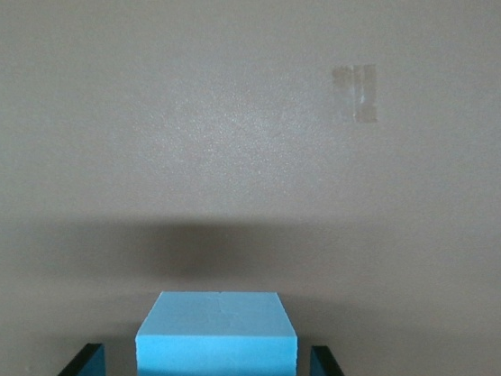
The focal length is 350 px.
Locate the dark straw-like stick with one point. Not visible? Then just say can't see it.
can't see it
